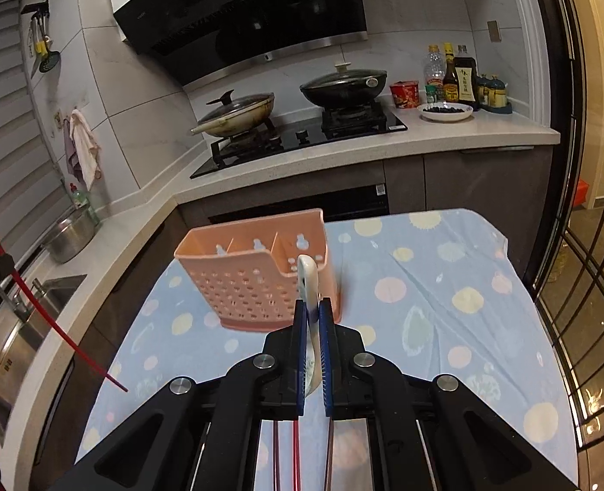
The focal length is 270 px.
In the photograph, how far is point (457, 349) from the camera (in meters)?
0.262

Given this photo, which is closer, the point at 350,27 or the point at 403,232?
the point at 403,232

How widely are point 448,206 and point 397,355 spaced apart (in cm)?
63.4

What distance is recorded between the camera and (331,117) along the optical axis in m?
0.900

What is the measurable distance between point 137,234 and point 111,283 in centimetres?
17.2

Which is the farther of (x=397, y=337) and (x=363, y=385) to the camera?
(x=397, y=337)

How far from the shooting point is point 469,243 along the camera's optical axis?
15.15 inches

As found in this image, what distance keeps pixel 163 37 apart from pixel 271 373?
115.2cm

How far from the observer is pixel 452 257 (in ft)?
1.232

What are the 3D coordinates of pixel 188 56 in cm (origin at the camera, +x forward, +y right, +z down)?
(88.6, -51.0, -82.2)

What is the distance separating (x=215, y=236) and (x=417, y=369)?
0.994ft

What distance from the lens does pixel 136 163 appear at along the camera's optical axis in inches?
31.86

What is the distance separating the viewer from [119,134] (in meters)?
0.722

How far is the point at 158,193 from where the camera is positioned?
2.920 feet

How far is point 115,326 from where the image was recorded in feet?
1.755

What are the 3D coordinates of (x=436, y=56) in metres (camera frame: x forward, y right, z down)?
(0.833, 0.568, -0.811)

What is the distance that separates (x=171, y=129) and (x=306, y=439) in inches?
47.86

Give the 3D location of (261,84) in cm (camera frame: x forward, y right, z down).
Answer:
(108.3, -19.7, -75.0)

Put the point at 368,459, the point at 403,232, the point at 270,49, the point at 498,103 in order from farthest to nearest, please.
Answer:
the point at 270,49 > the point at 498,103 > the point at 403,232 > the point at 368,459

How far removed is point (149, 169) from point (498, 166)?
3.970 ft

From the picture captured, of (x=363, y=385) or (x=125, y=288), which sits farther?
(x=125, y=288)

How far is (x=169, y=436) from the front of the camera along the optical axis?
1.86 inches

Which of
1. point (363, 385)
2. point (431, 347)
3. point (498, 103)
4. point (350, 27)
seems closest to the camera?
point (363, 385)
